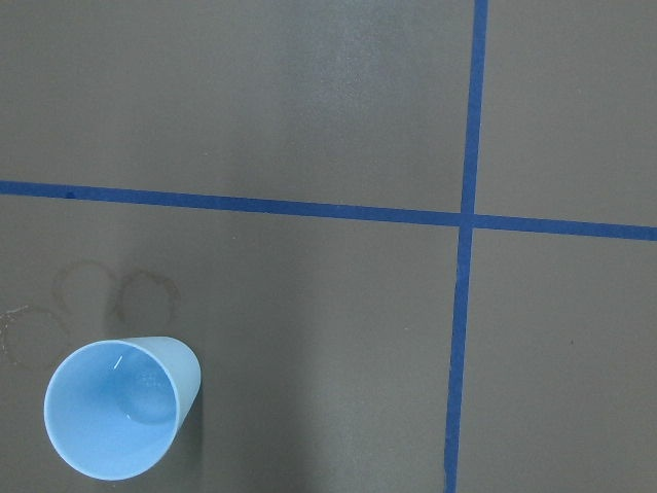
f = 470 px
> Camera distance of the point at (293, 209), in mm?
About 351 millimetres
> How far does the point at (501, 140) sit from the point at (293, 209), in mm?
About 163 millimetres
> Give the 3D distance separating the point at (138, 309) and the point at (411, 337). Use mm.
About 202 millimetres
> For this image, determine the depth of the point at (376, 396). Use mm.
About 348 millimetres
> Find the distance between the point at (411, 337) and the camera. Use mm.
About 350 millimetres
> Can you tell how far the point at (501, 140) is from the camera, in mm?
About 353 millimetres
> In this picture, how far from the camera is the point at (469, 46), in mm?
About 354 millimetres
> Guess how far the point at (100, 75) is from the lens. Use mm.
About 353 millimetres
